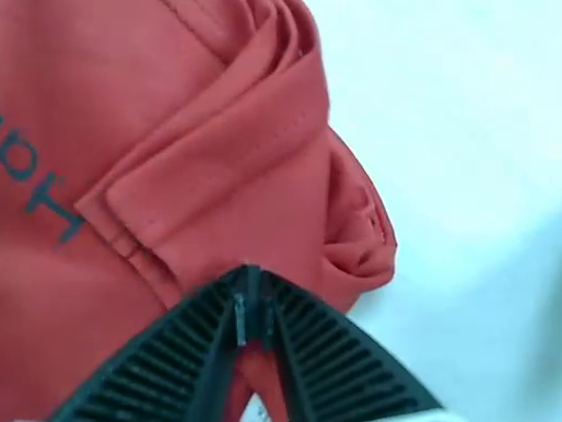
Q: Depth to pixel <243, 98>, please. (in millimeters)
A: 144
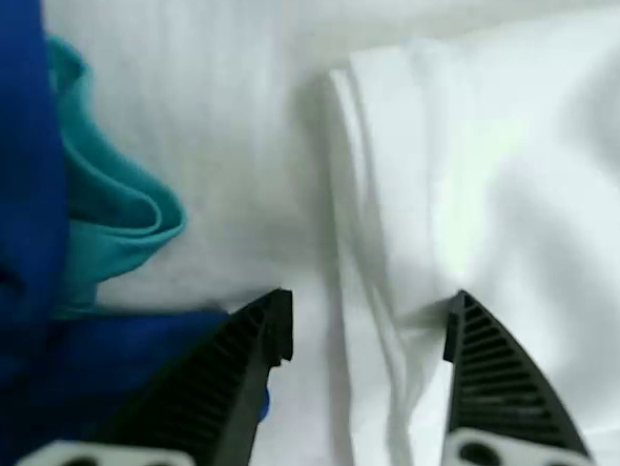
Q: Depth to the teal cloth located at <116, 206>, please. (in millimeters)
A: 98
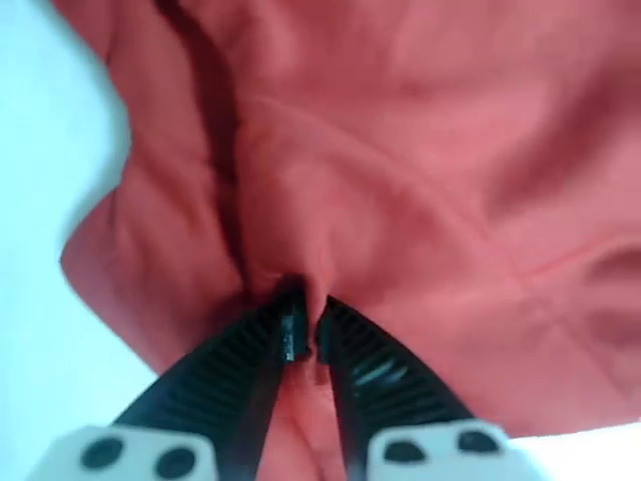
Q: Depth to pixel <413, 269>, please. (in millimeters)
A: 130
